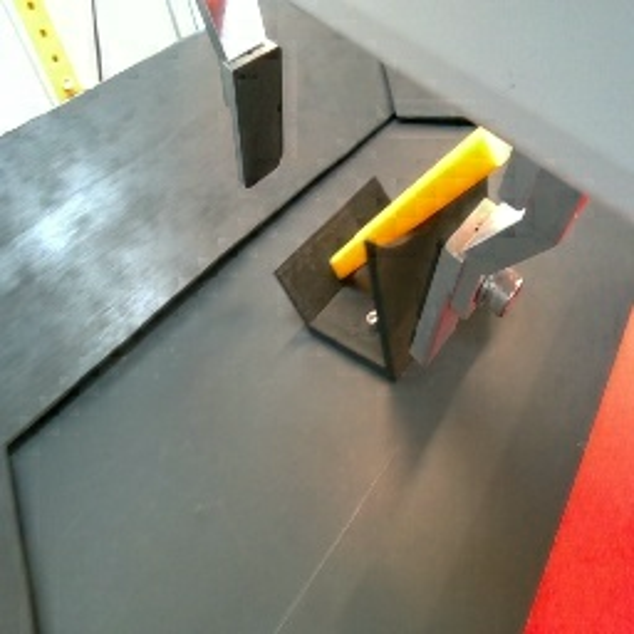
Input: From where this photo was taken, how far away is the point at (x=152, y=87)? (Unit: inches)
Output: around 16.9in
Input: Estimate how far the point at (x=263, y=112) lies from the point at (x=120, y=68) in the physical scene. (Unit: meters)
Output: around 0.476m
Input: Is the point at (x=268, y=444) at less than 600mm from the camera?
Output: yes
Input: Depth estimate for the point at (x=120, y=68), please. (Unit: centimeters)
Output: around 51.7cm
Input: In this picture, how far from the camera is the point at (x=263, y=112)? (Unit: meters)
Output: around 0.152m
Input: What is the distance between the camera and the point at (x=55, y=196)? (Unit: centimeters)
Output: around 36.7cm
